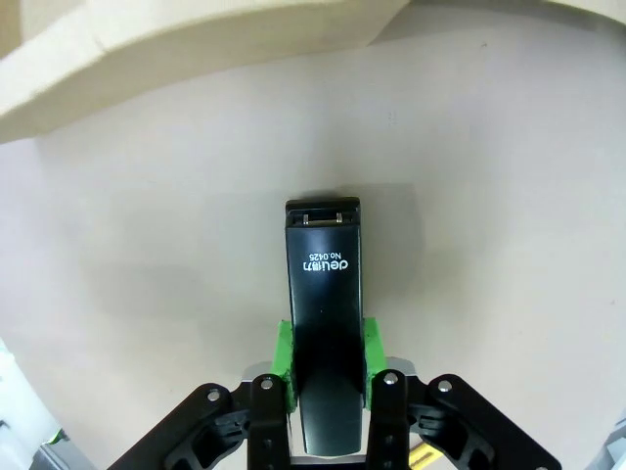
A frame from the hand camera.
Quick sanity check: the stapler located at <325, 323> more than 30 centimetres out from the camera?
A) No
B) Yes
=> A) No
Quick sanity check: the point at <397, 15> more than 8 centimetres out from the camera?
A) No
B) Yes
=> B) Yes
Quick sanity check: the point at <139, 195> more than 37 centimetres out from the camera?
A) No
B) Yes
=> A) No
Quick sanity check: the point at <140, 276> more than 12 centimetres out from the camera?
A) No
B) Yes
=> B) Yes
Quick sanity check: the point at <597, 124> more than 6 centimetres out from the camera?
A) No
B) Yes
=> B) Yes
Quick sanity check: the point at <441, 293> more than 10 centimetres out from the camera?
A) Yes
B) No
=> A) Yes
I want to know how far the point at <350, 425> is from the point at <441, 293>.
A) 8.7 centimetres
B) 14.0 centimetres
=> A) 8.7 centimetres
